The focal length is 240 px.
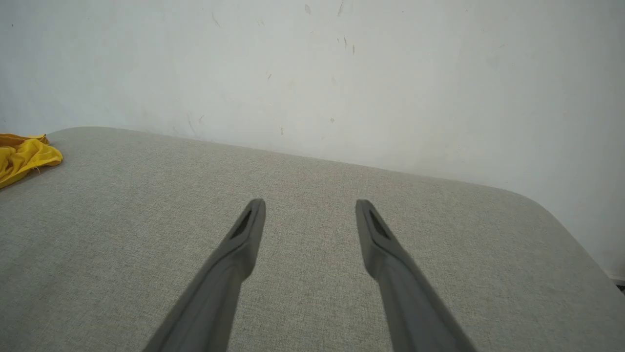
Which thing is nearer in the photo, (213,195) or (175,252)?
(175,252)

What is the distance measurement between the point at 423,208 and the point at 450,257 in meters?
0.093

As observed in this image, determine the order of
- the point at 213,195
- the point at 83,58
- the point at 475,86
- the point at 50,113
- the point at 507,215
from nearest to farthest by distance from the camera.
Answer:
1. the point at 213,195
2. the point at 507,215
3. the point at 475,86
4. the point at 83,58
5. the point at 50,113

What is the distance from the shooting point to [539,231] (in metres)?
0.358

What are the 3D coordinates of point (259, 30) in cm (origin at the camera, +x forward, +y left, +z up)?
(49.6, 10.6, 30.0)

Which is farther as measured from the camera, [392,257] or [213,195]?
[213,195]

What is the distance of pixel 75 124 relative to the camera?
2.501 feet

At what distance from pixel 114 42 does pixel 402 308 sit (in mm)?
811

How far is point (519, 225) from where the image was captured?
1.192 feet

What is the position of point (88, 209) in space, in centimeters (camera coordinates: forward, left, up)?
(30.1, 28.6, -4.4)

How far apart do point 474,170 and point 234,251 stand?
63.6 cm

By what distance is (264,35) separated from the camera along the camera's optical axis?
0.499 metres

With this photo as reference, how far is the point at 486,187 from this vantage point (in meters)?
0.470

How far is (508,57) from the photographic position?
43.0 cm

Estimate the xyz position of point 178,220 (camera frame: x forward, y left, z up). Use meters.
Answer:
(0.296, 0.163, -0.057)

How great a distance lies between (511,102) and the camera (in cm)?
46.8

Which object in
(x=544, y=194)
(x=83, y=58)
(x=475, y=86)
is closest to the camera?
(x=475, y=86)

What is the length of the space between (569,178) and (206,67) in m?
0.882

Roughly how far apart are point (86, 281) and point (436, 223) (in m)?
0.417

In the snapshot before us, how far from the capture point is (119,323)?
205 millimetres

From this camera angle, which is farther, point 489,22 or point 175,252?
point 489,22

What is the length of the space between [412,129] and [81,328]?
0.600 meters

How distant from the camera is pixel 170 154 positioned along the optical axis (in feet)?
1.441
